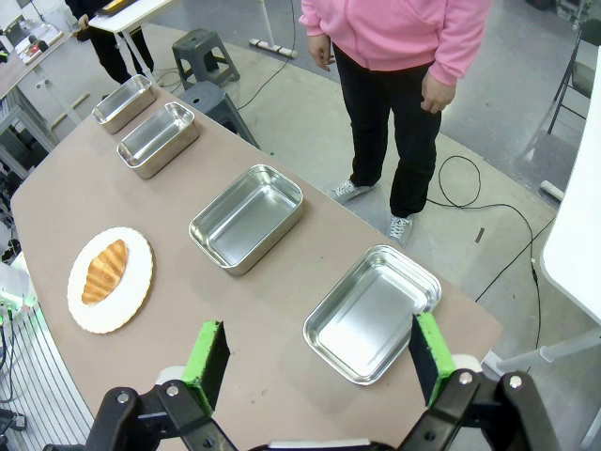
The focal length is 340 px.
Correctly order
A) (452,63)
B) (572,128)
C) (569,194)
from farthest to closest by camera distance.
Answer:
(572,128)
(452,63)
(569,194)

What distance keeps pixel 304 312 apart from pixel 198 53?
1.991 m

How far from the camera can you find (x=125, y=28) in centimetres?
124.7

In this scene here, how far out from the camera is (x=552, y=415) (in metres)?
0.994

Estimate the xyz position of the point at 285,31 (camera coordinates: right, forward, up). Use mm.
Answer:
(-136, 2498, 1676)

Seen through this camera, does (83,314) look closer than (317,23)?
Yes

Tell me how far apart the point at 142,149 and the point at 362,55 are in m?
0.608

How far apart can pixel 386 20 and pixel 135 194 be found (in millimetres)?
682

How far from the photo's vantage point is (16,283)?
650mm

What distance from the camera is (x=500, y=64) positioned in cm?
200.7

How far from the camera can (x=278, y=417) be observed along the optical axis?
0.449 m

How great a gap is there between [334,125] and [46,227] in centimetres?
163.8

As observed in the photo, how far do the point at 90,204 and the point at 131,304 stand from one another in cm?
32.5

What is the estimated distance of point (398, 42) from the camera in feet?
2.257

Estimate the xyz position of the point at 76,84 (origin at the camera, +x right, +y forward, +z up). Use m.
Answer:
(-2.429, 2.854, 1.601)

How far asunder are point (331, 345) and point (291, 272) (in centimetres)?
13.6

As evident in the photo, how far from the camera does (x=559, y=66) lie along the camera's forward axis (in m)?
1.936

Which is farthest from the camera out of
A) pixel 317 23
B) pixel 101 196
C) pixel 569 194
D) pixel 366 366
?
pixel 317 23

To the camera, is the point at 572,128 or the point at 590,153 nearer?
the point at 590,153

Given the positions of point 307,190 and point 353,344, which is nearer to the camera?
point 353,344

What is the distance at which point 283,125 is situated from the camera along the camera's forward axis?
2.022 m

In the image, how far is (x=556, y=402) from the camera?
101.6cm

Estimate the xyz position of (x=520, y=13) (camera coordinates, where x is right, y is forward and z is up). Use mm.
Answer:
(2194, 2362, 2184)
